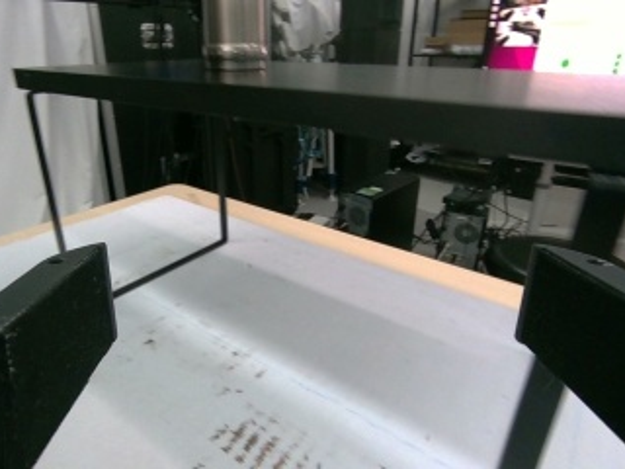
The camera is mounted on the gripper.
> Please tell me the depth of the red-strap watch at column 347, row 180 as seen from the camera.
I don't see the red-strap watch anywhere in the frame.
> Which is further off, the surface at column 276, row 155 or the surface at column 426, row 268?
The surface at column 276, row 155
> Where in the image can you see a small black table?
column 409, row 104
